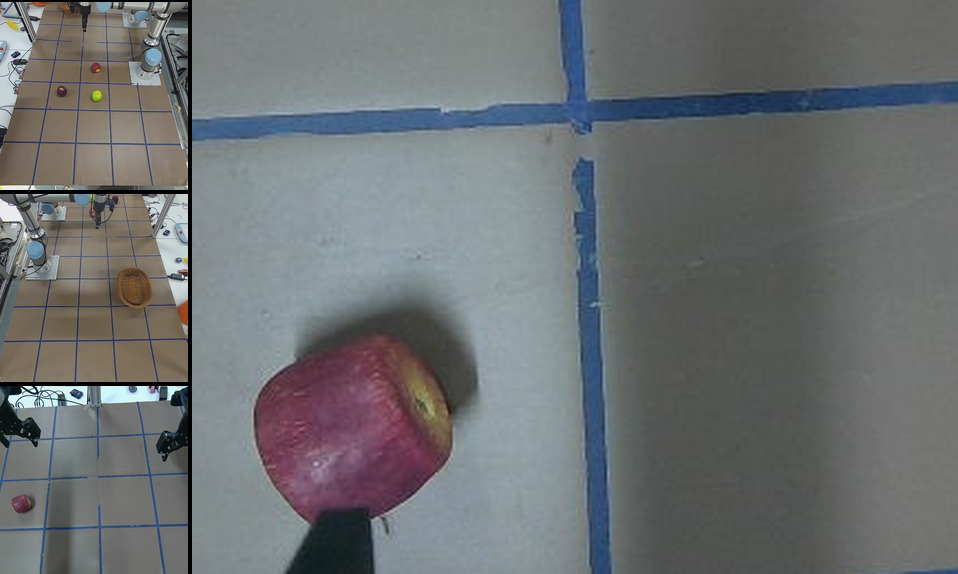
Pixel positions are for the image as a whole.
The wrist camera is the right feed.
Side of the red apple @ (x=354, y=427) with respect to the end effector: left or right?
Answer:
Left for the red apple @ (x=354, y=427).
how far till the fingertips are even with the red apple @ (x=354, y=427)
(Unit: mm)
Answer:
269 millimetres more.
